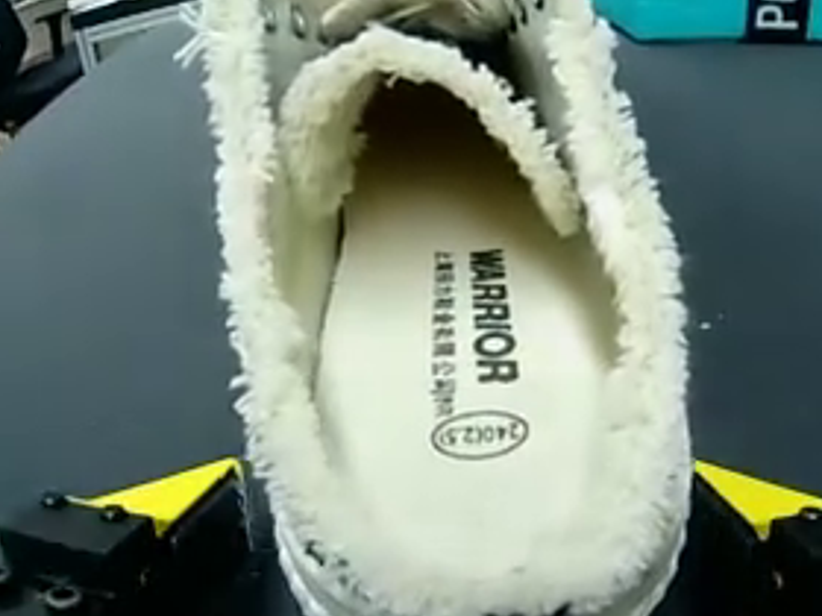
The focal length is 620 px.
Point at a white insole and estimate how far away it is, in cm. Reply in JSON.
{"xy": [462, 403], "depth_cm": 11.5}
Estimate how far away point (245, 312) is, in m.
0.097
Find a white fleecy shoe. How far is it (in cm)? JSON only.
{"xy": [456, 271], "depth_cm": 14.8}
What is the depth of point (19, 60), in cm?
186.6
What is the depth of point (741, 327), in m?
0.160
